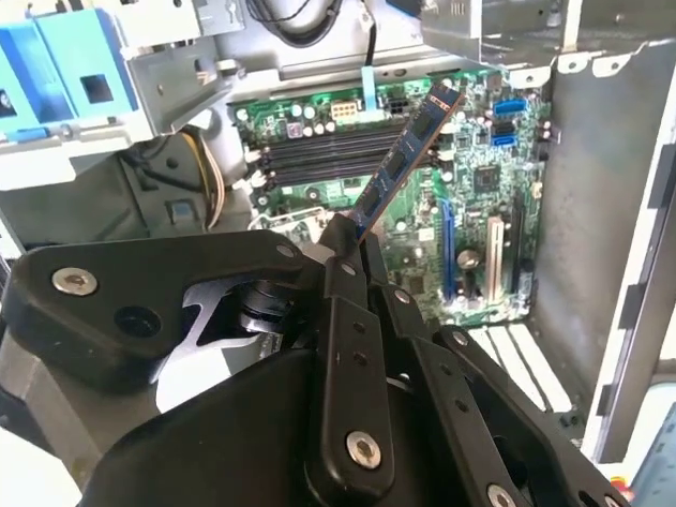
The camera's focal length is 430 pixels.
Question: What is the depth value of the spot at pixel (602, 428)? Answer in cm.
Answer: Maybe 28.2 centimeters.

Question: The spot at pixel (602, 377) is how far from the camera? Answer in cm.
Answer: About 26.3 centimeters from the camera.

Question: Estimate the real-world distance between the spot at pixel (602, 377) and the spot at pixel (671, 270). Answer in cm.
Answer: Just about 8.4 centimeters.

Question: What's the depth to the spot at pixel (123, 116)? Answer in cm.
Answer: Close to 18.8 centimeters.

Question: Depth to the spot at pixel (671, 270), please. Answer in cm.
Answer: 21.5 centimeters.

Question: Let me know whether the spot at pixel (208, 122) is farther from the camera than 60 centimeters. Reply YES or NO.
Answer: NO

